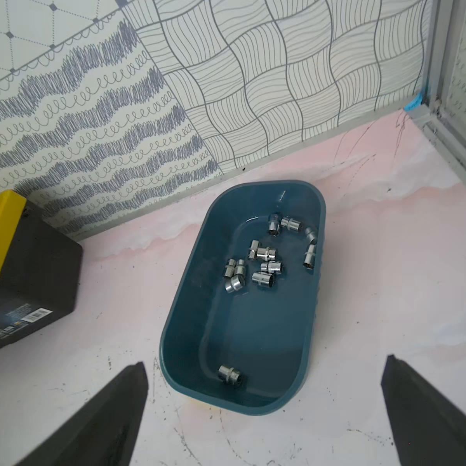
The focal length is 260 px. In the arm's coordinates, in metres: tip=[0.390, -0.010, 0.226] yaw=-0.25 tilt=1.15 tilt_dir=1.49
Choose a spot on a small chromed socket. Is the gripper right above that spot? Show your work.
Small chromed socket: at (263, 279)
Going straight down, the gripper lands at: (335, 419)
Offset right in the image ≈ -0.067 m
Offset up in the image ≈ 0.142 m
Image right, in the arm's axes = (cos(yaw), sin(yaw)) = (cos(-0.25), sin(-0.25)) = (0.969, -0.247)
Image up, in the arm's axes = (-sin(yaw), cos(yaw)) = (0.247, 0.969)
Move = offset right × image right + offset up × image up = -0.067 × (0.969, -0.247) + 0.142 × (0.247, 0.969) = (-0.030, 0.154) m
Goal = tip + move = (0.390, -0.010) + (-0.030, 0.154) = (0.360, 0.144) m
Distance to move = √((-0.030)² + 0.154²) = 0.157 m
Lined up (within 0.02 m)? 0.157 ≥ 0.02, so no
